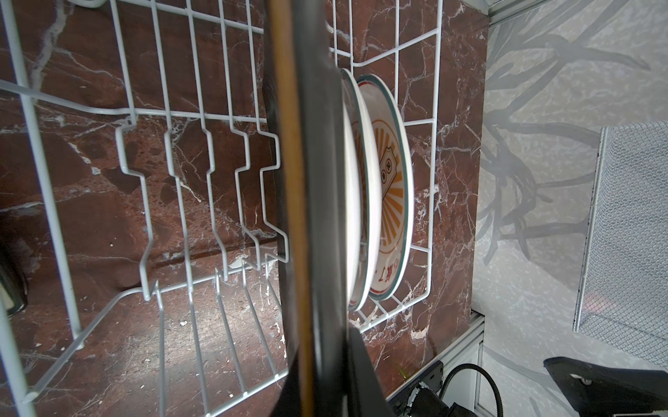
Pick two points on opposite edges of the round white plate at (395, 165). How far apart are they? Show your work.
Actual span ≈ 14.4 cm
Edges: (382, 81), (394, 291)
Span in the image = sqrt((394 - 382)^2 + (291 - 81)^2) = 210 px
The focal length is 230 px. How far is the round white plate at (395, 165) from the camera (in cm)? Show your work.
Distance from the camera = focal length * actual span / span in the image = 230 * 14.4 / 210 = 15.8 cm
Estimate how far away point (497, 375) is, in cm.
67.5
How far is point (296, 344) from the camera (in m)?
0.07
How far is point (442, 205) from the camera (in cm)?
49.4
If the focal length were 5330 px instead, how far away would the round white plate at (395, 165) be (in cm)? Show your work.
Distance from the camera = focal length * actual span / span in the image = 5330 * 14.4 / 210 = 365.5 cm
